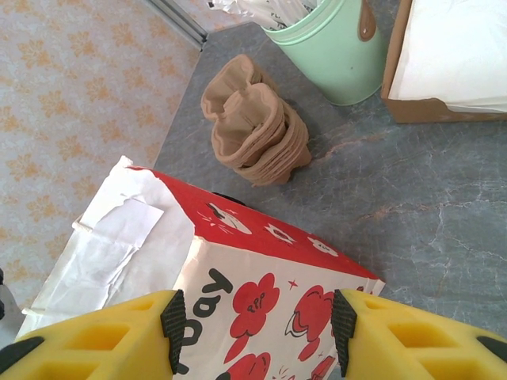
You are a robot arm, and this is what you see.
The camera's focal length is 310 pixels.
Prompt: The distance from the gripper fingertips to the cardboard box at (426, 110) is what?
A. 31.7cm B. 65.1cm
Response: A.

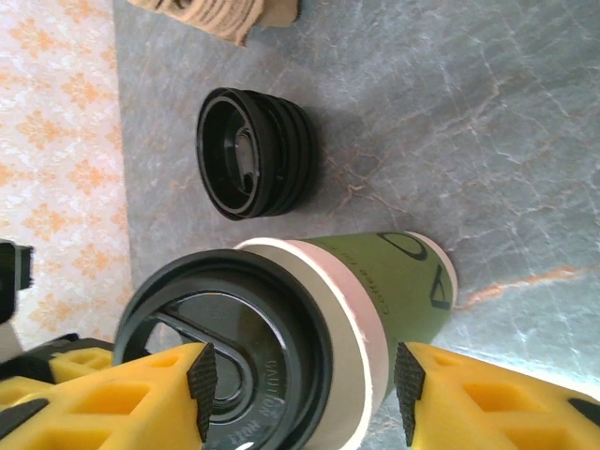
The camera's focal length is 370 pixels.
Prompt: The distance from the gripper fingertips to the black lid at (230, 299) is what?
A. 4.6cm B. 7.3cm C. 11.8cm D. 18.9cm
Response: A.

